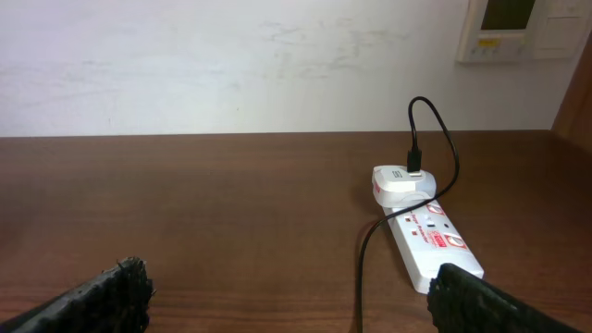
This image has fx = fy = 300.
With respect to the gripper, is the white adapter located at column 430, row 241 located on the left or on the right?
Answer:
right
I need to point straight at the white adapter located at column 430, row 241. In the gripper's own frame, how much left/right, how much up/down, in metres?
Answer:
right 0.140, down 0.129
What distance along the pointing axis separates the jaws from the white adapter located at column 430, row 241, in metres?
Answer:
0.177
